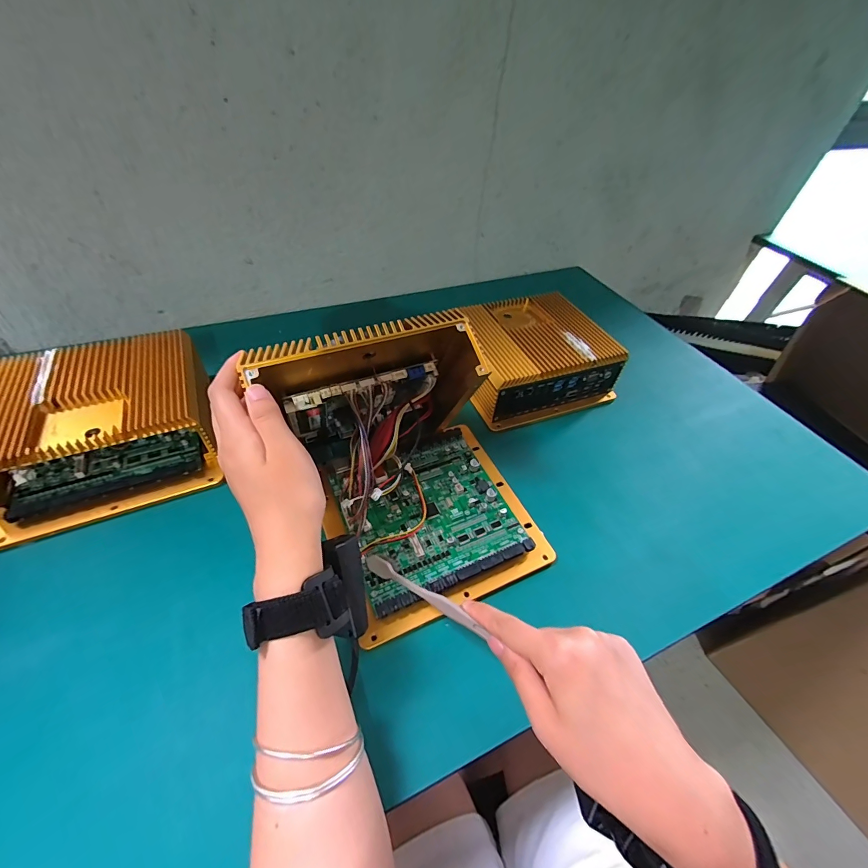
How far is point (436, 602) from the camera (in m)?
0.298
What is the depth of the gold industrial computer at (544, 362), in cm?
51.2
